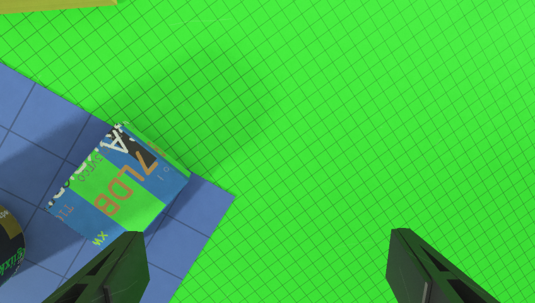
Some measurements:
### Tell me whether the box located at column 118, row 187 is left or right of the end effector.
Left.

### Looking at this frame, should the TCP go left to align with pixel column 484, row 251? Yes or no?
No.

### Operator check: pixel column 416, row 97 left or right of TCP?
Right.

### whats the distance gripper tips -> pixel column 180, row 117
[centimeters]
Roughly 14.4 cm.

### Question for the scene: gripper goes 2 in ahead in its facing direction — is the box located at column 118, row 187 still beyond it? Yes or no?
Yes.

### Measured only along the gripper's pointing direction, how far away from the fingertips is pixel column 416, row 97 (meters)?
Roughly 0.151 m.

